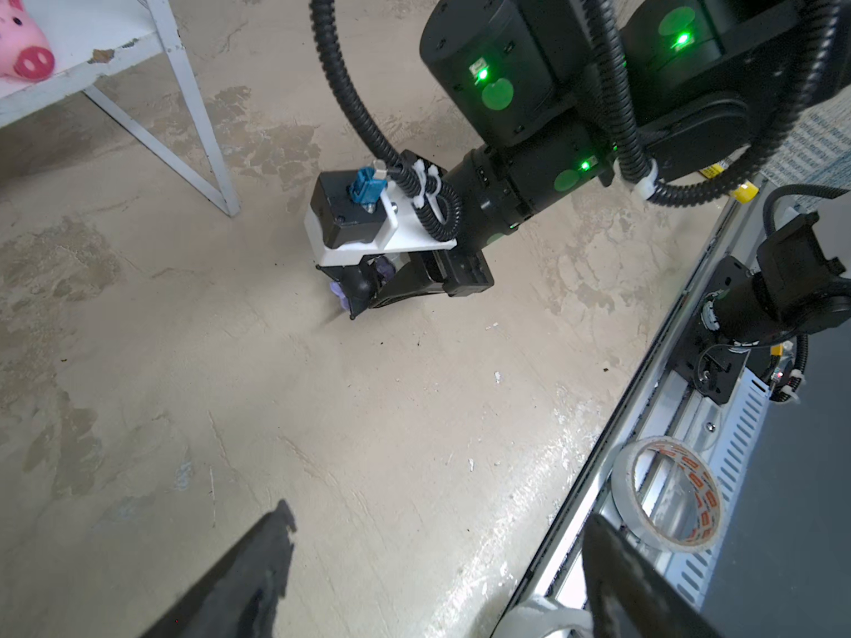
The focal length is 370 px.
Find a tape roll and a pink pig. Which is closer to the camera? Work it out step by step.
Tape roll: pixel (671, 448), depth ≈ 35.7 cm
Pink pig: pixel (15, 35), depth ≈ 17.1 cm
Depths: 17.1 < 35.7
Answer: pink pig
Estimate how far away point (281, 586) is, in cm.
9.2
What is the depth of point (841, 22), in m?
0.150
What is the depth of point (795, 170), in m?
0.568
